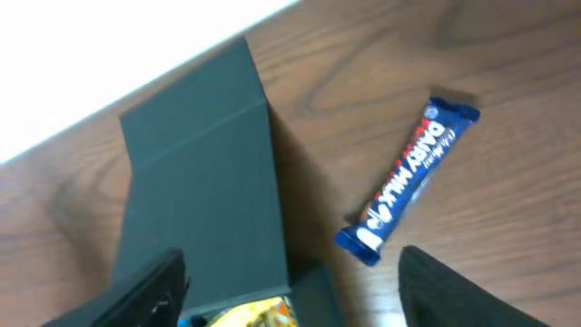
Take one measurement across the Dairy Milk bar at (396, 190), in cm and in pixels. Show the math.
Actual size ≈ 14.5 cm
Edge pixels: (351, 254), (458, 103)
Size in pixels = √((458 - 351)² + (254 - 103)²) = 185 px
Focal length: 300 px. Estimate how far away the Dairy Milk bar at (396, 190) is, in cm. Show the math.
Depth = focal length × actual size / size in pixels = 300 × 14.5 / 185 = 23.5 cm
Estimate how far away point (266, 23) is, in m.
0.310
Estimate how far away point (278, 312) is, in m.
0.276
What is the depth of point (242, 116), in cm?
31.2
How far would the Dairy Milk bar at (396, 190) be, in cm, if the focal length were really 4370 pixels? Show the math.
Depth = focal length × actual size / size in pixels = 4370 × 14.5 / 185 = 342.5 cm
